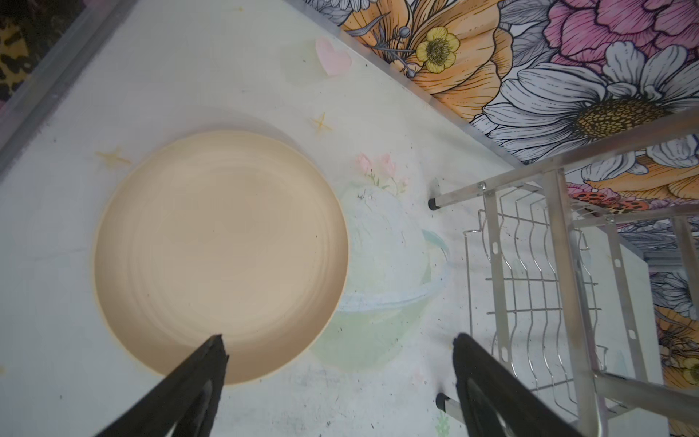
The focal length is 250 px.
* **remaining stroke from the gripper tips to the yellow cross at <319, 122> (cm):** 24.6
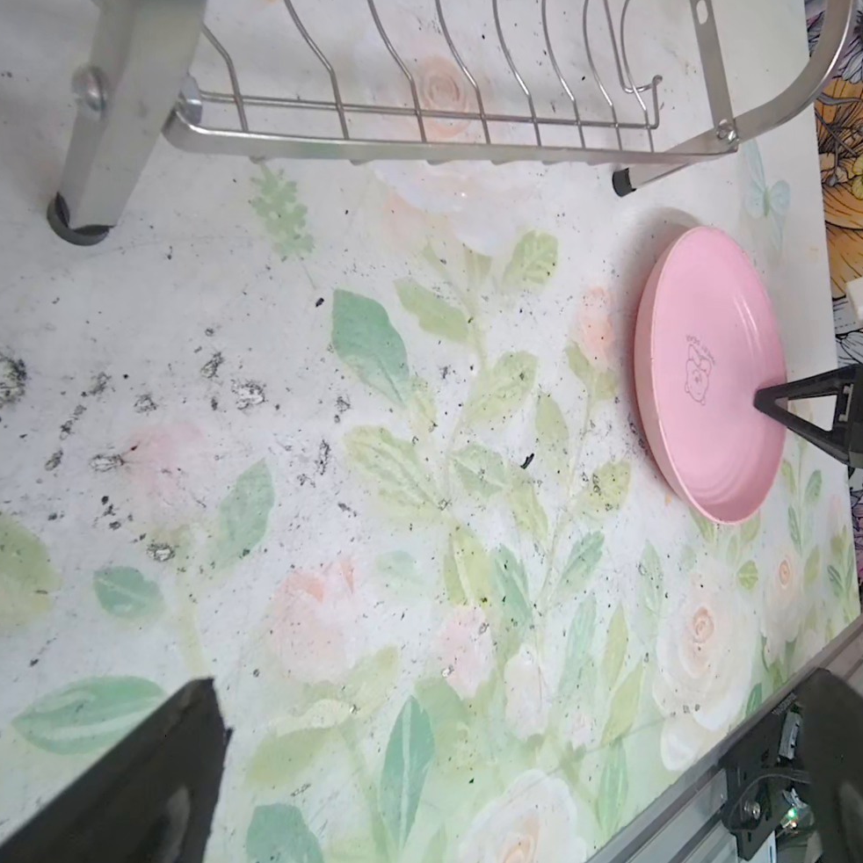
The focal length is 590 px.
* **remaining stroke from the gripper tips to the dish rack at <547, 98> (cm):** 32.3
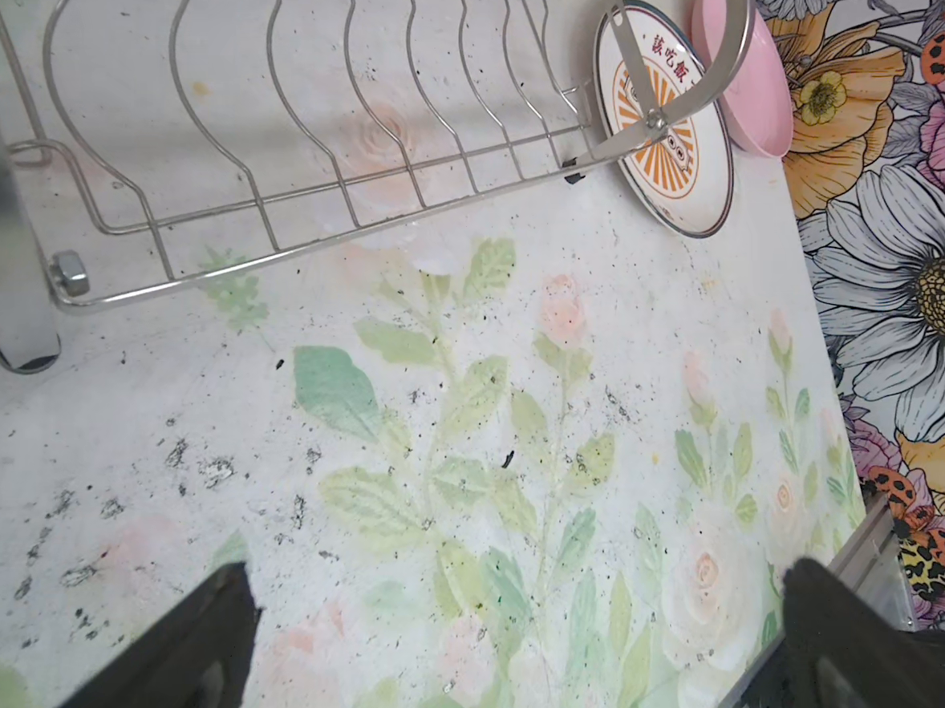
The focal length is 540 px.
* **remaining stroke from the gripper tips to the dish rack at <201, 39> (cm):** 19.8
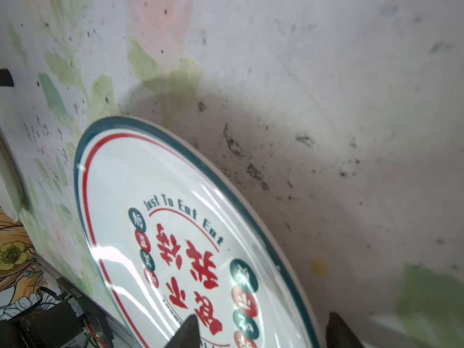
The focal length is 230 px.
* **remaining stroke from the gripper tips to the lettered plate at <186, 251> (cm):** 4.8
